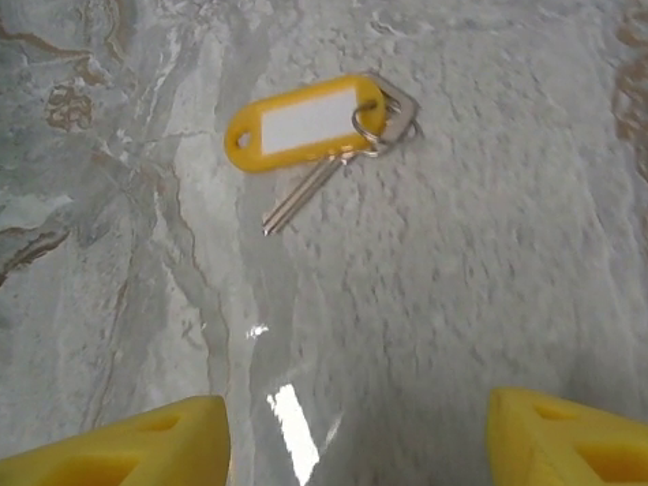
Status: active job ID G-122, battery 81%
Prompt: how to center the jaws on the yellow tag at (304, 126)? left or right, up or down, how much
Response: Lining the jaws up with the yellow tag at (304, 126) requires a translation of 1 centimetre to the left and 3 centimetres up.

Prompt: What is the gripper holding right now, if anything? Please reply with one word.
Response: Nothing

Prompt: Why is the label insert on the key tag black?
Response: It's white, not black.

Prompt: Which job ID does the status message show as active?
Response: The active job ID is G-122.

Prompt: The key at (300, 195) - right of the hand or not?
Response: no

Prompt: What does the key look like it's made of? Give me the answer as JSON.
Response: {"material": "metal"}

